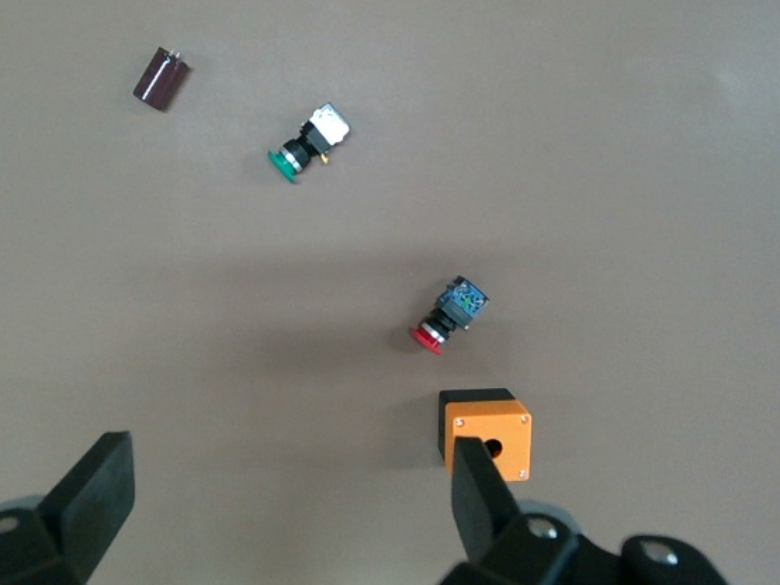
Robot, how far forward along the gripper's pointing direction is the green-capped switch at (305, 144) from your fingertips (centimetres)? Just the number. 37
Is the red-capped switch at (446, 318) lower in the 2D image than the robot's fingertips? no
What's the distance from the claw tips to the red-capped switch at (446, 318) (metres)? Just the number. 0.40
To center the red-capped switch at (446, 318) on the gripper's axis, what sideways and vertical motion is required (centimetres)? right: 13 / down: 5
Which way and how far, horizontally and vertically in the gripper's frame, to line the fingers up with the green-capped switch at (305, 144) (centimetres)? left: 1 / up: 12
